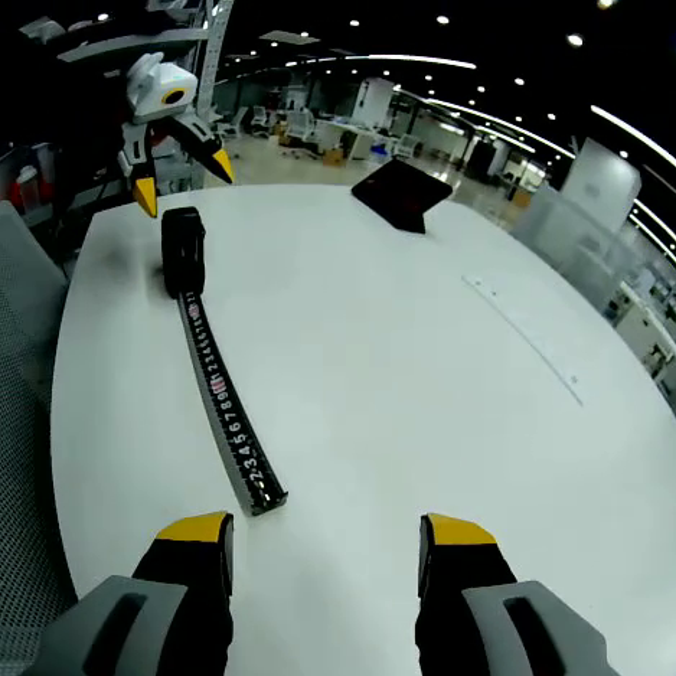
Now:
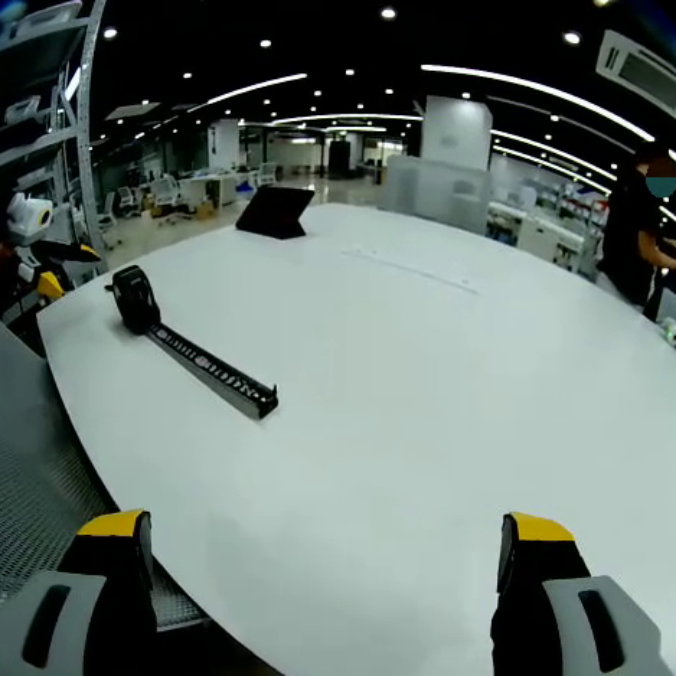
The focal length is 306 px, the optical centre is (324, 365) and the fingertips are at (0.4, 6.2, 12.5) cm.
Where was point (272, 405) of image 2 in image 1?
[276, 504]
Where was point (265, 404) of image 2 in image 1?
[267, 502]
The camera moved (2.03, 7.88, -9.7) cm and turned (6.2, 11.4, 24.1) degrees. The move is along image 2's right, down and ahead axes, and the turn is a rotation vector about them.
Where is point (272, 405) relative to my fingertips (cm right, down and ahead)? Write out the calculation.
Same point in image 1: (276, 504)
Lens distortion: small
Corrected for the turn = (276, 504) rotated by (-6.2, -11.4, -24.1) degrees = (284, 573)
Disparity in y = 573 - 405 = 168 px
Pixels from centre = 573 - 365 = 208 px
Depth = (focal length · move down - pixels from centre · move ahead) / disparity = (306 · 7.88 - 208 · (-9.7)) / 168 = (2411.28 - (-2017.6)) / 168 = 4428.88 / 168 = 26.4 cm
Right of the camera = (x - centre x) · depth / focal length = (272 - 324) · 26.4 / 306 = -4.5 cm
Down from the camera = (y - centre y) · depth / focal length = (405 - 365) · 26.4 / 306 = 3.5 cm
From the fingertips = (right, down, depth) - fingertips = (-4.5, 3.5, 26.4) - (0.4, 6.2, 12.5) = (-4.9, -2.7, 13.9) cm
Between the fingers? no
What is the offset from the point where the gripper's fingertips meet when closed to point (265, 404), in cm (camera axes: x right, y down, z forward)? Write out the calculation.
Same point in image 1: (267, 502)
Lens distortion: small
Corrected for the turn = (267, 502) rotated by (-6.2, -11.4, -24.1) degrees = (273, 576)
Disparity in y = 576 - 404 = 172 px
Pixels from centre = 576 - 365 = 211 px
Depth = (focal length · move down - pixels from centre · move ahead) / disparity = (306 · 7.88 - 211 · (-9.7)) / 172 = (2411.28 - (-2046.7)) / 172 = 4457.98 / 172 = 25.9 cm
Right of the camera = (x - centre x) · depth / focal length = (265 - 324) · 25.9 / 306 = -5.0 cm
Down from the camera = (y - centre y) · depth / focal length = (404 - 365) · 25.9 / 306 = 3.3 cm
From the fingertips = (right, down, depth) - fingertips = (-5.0, 3.3, 25.9) - (0.4, 6.2, 12.5) = (-5.4, -2.9, 13.4) cm
Between the fingers? no
